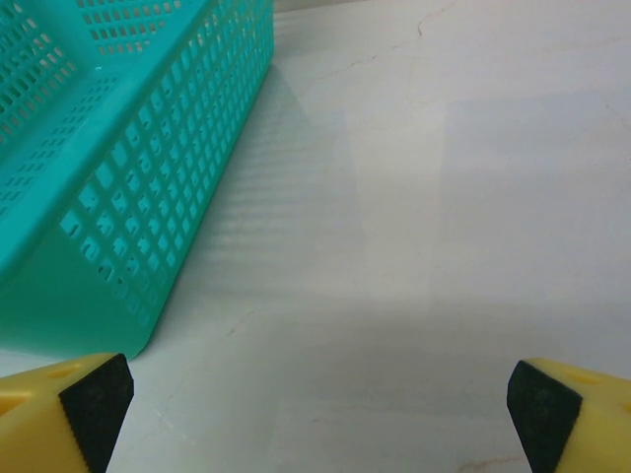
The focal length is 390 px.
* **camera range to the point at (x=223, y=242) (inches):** 8.6
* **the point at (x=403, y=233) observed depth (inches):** 7.9
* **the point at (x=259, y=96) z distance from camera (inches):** 12.0
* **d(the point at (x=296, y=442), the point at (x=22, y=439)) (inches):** 4.2
